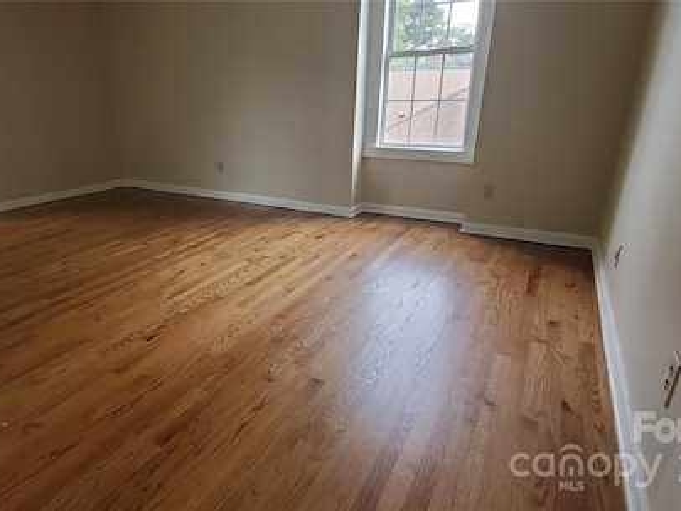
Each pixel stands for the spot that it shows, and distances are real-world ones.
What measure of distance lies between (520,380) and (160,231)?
2778mm

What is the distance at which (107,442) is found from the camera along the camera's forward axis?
1.35 meters

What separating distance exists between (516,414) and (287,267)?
160cm

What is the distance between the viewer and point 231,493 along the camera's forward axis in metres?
1.24

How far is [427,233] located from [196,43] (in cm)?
286

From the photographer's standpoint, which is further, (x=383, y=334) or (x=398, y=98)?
(x=398, y=98)

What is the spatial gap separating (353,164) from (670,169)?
2490 millimetres

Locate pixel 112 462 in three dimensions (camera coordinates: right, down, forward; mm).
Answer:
(-693, 630, 1283)

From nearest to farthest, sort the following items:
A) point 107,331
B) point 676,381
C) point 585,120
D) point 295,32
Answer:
1. point 676,381
2. point 107,331
3. point 585,120
4. point 295,32

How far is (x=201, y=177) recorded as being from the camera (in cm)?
473

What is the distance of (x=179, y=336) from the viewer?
1987 millimetres

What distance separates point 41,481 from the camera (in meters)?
1.20

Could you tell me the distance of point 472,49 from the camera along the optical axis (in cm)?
355

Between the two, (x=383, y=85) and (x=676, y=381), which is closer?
(x=676, y=381)

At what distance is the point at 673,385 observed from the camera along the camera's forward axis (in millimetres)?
1254

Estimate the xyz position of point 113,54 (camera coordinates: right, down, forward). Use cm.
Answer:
(-249, -220, 464)

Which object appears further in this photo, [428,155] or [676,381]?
[428,155]

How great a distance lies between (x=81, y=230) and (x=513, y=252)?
3.29m

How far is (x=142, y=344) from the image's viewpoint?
1.89m

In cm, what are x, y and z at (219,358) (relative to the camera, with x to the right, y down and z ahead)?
(-51, 43, 185)

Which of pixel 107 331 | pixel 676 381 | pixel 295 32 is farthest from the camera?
pixel 295 32

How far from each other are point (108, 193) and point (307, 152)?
2.40 meters

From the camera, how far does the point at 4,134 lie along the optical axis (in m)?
3.79
